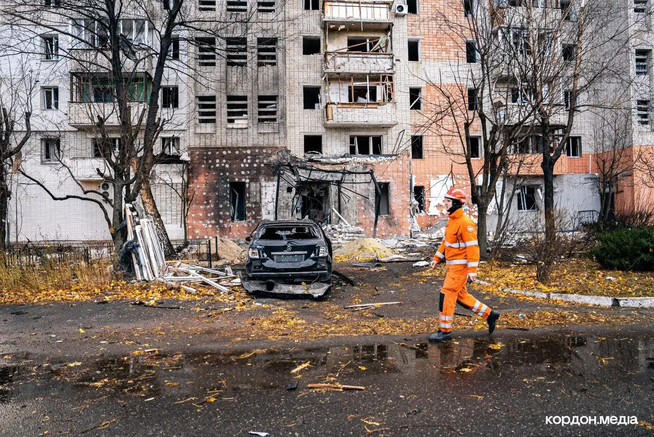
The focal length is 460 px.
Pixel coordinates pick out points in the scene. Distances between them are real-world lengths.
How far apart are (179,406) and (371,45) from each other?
26172mm

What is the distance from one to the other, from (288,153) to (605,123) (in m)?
18.9

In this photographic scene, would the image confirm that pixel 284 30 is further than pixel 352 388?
Yes

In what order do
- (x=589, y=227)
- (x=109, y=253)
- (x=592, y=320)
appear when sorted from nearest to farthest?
(x=592, y=320), (x=109, y=253), (x=589, y=227)

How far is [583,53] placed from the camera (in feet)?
44.0

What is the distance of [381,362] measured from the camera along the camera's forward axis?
4.99 metres

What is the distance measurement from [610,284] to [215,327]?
26.4 ft

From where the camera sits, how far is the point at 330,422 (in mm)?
3533

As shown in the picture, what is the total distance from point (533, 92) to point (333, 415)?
11663 millimetres

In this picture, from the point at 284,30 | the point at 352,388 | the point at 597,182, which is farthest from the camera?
the point at 597,182

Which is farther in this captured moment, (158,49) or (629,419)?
(158,49)

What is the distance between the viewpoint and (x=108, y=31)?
1594 centimetres

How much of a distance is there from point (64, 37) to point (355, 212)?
61.1 feet

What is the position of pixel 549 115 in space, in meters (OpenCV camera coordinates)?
(6.28, -2.91, 13.03)

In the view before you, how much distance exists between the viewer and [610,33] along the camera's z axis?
90.4 feet

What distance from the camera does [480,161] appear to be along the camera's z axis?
26.1 metres

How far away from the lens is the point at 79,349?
5.93 metres

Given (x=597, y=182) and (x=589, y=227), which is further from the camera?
(x=597, y=182)

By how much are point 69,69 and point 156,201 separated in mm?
7867

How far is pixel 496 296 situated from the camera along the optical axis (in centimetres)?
905

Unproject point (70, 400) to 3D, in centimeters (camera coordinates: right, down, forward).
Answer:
(-227, 161, 408)

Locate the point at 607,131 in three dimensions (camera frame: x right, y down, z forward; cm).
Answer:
(1661, -512, 2725)

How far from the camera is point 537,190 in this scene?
28.0 metres
